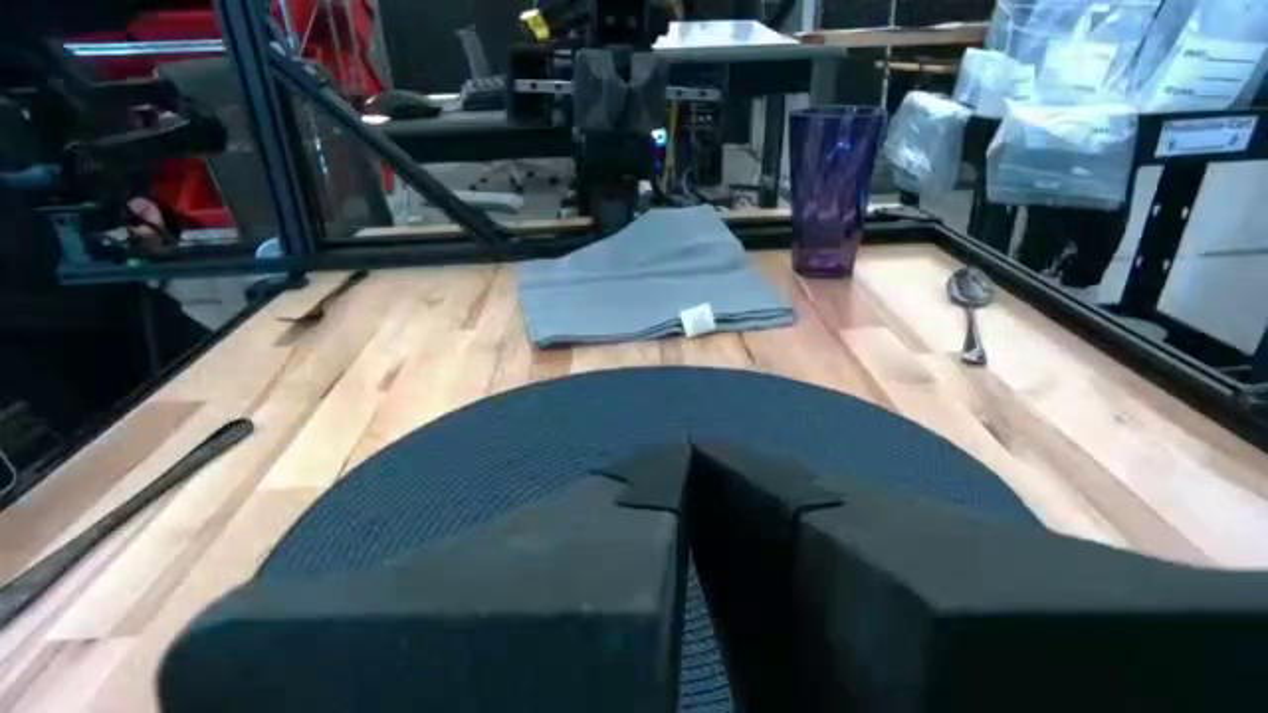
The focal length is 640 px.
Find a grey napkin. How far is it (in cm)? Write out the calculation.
Location: (605, 296)
Edge pixels: (519, 287), (752, 265)
Size in the image = sqrt((752 - 519)^2 + (287 - 265)^2) = 234 px
Actual size ≈ 23.9 cm
Depth = focal length * actual size / size in the image = 640 * 23.9 / 234 = 65.4 cm
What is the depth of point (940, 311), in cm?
56.7
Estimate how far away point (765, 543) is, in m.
0.073
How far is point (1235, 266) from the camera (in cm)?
137.7
